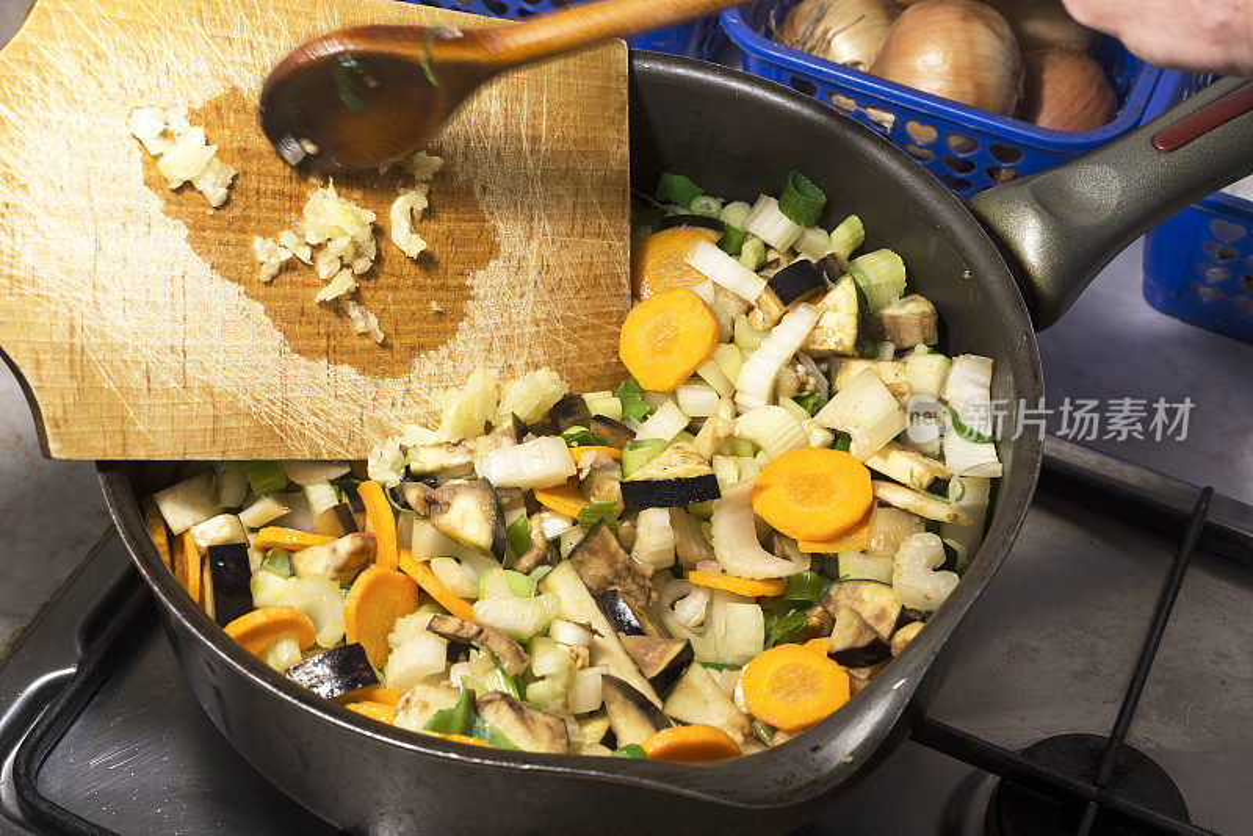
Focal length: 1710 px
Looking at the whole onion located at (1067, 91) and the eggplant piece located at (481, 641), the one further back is the whole onion.
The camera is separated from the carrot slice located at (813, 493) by 53.3 cm.
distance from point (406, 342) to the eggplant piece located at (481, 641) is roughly 11.2 cm
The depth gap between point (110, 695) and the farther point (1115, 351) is 16.8 cm.
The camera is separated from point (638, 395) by 58.6 cm.
